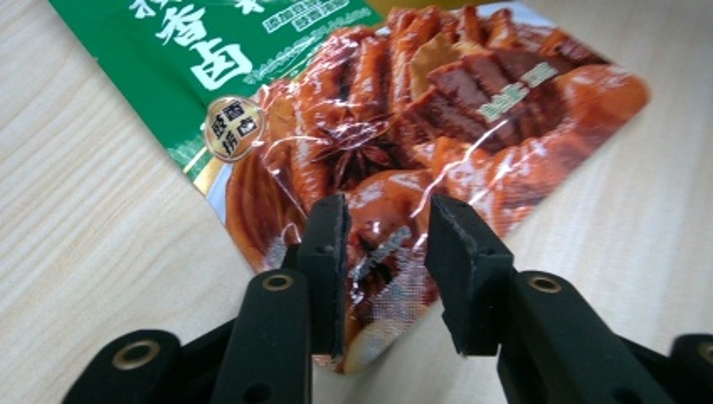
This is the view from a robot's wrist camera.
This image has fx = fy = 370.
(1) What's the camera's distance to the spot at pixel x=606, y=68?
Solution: 15.2 centimeters
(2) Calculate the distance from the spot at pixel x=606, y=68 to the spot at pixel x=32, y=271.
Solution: 23.3 centimeters
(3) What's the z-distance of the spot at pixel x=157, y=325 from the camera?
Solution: 11.8 centimeters
